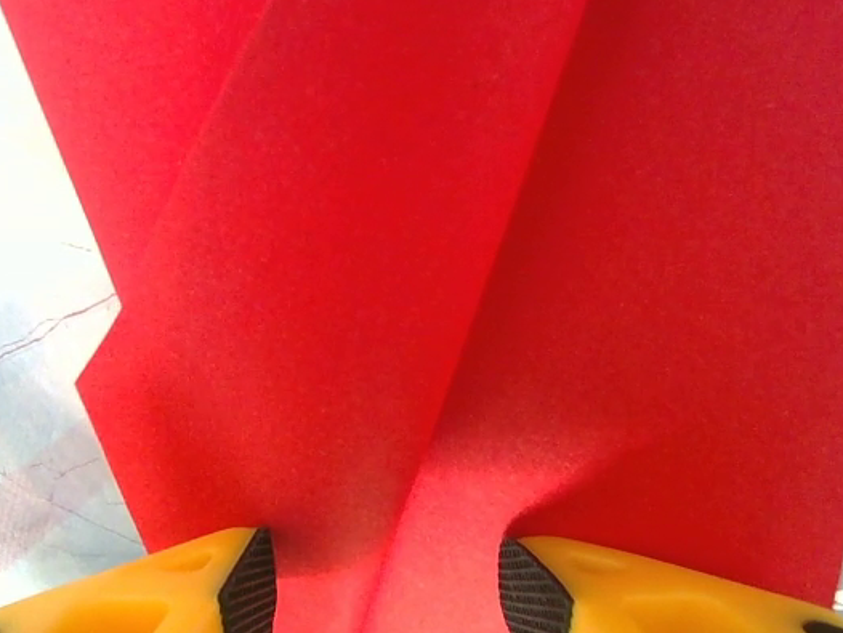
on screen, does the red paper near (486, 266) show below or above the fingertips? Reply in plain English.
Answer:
The red paper near (486, 266) appears above the fingertips in the image.
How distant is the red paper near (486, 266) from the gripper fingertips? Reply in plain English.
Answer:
Looks like 4.9 cm.
